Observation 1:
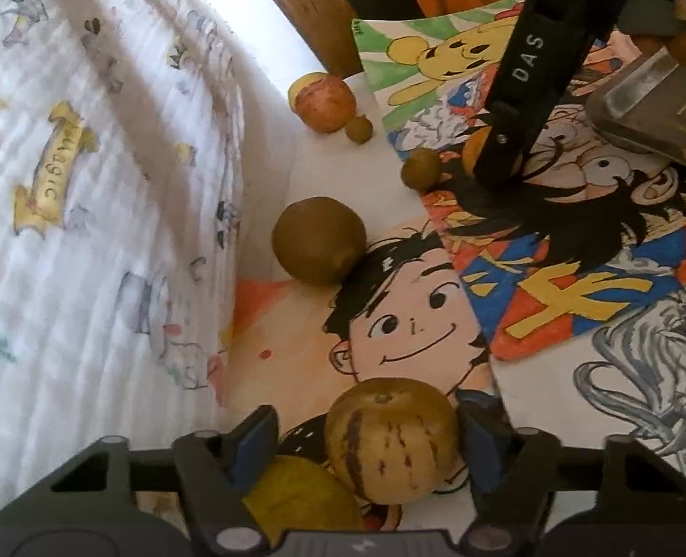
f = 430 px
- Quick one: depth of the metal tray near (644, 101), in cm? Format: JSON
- {"estimate_cm": 21.1}
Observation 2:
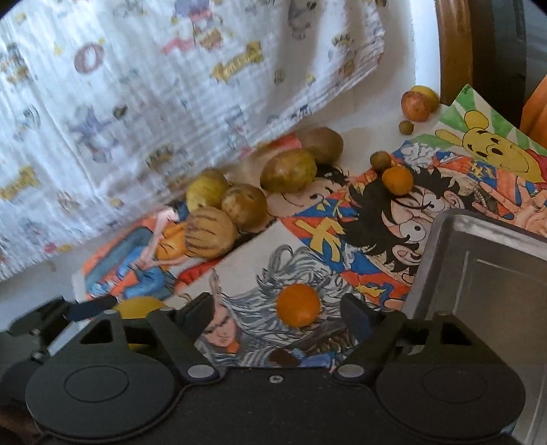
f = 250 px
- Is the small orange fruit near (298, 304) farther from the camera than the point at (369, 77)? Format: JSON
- {"estimate": false}
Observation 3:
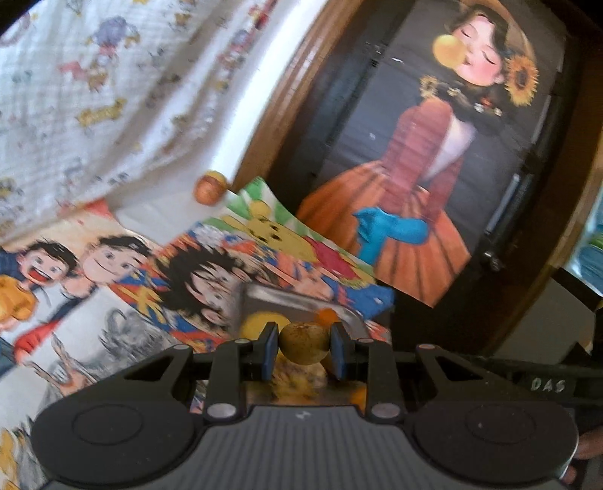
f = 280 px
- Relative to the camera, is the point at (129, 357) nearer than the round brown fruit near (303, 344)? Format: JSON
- {"estimate": false}
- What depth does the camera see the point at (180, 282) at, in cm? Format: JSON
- {"estimate_cm": 32.7}
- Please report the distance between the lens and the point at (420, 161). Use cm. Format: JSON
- {"estimate_cm": 78.2}
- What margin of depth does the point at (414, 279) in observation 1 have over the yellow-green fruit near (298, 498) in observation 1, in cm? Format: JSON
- {"estimate_cm": 10.7}
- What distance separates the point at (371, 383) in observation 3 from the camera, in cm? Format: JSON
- {"estimate_cm": 7.3}
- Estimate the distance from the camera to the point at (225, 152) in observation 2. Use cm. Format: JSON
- {"estimate_cm": 31.4}
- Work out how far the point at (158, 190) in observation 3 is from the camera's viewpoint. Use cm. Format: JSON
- {"estimate_cm": 47.9}
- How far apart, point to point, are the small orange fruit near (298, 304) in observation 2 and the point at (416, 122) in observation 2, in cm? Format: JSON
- {"estimate_cm": 42.8}
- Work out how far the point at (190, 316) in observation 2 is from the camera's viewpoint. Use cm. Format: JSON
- {"estimate_cm": 10.3}
